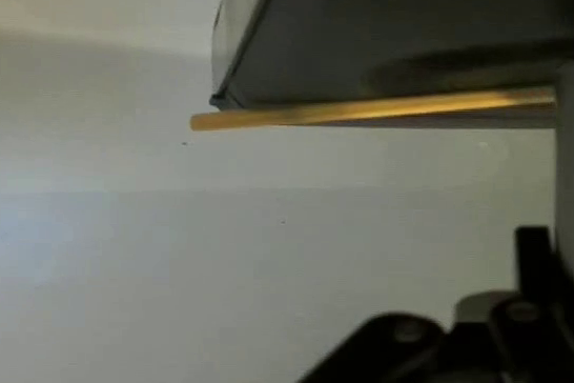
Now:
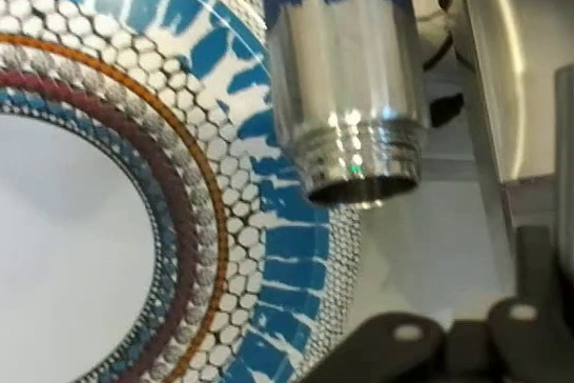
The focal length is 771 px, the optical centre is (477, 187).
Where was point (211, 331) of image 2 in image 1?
out of view
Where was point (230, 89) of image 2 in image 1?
out of view
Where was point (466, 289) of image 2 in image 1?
out of view
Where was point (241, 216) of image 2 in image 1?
out of view
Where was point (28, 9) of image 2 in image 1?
out of view
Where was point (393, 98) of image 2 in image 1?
out of view
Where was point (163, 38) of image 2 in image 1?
out of view
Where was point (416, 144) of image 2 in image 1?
out of view
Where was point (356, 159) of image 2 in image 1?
out of view
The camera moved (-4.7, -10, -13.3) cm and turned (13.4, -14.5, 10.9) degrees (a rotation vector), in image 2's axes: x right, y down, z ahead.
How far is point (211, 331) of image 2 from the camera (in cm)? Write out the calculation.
Same point in image 1: out of view, so can't triangulate
Depth by eye ~ 50.1 cm
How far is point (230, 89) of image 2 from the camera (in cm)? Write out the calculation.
Same point in image 1: out of view, so can't triangulate
Depth by eye ~ 47.9 cm
